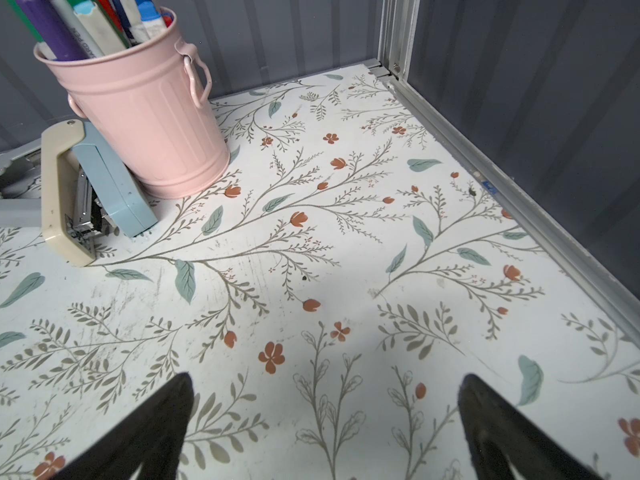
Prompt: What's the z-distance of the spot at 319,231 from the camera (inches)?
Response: 8.8 inches

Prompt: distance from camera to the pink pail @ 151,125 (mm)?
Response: 208 millimetres

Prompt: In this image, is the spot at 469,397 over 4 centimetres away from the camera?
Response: yes

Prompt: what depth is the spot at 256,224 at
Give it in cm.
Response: 23.3 centimetres

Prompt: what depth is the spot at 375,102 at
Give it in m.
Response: 0.332 metres

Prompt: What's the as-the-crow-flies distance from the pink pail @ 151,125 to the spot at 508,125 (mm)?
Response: 335 millimetres

